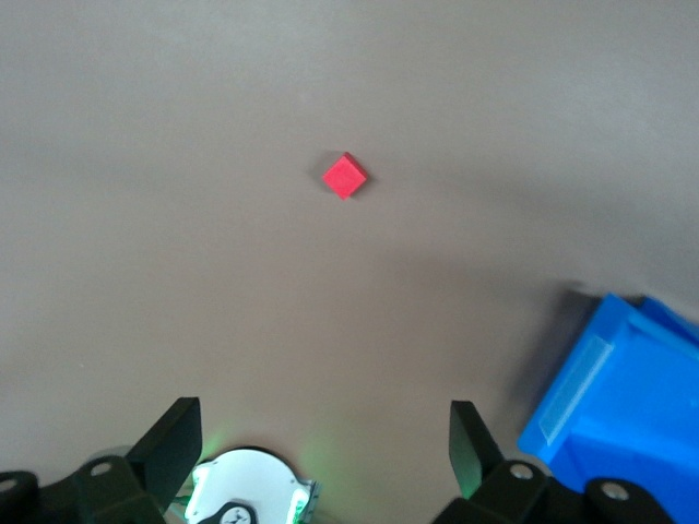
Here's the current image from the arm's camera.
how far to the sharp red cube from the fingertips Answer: 326 mm
